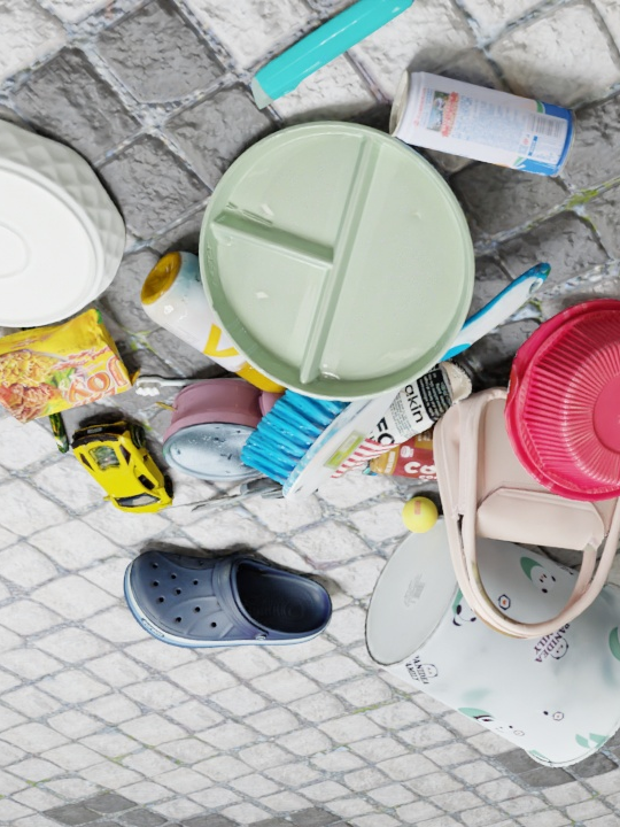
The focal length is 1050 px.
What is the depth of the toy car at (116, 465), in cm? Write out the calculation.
Edge pixels: (99, 423), (142, 512)
Physical span across the line of sight ~ 10.5 cm
Apparent span = sqrt((142 - 99)**2 + (512 - 423)**2) = 99 px
Depth = focal length * physical span / apparent span = 1050 * 10.5 / 99 = 111.4 cm
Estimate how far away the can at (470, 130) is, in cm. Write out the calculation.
Edge pixels: (394, 102), (570, 146)
Physical span across the line of sight ~ 13.8 cm
Apparent span = sqrt((570 - 394)**2 + (146 - 102)**2) = 181 px
Depth = focal length * physical span / apparent span = 1050 * 13.8 / 181 = 80.1 cm
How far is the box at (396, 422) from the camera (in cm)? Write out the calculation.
Edge pixels: (333, 478), (460, 365)
Physical span across the line of sight ~ 16.1 cm
Apparent span = sqrt((460 - 333)**2 + (478 - 365)**2) = 170 px
Depth = focal length * physical span / apparent span = 1050 * 16.1 / 170 = 99.4 cm
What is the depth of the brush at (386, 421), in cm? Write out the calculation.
Edge pixels: (241, 449), (531, 297)
Physical span across the line of sight ~ 28.8 cm
Apparent span = sqrt((531 - 241)**2 + (449 - 297)**2) = 327 px
Depth = focal length * physical span / apparent span = 1050 * 28.8 / 327 = 92.5 cm
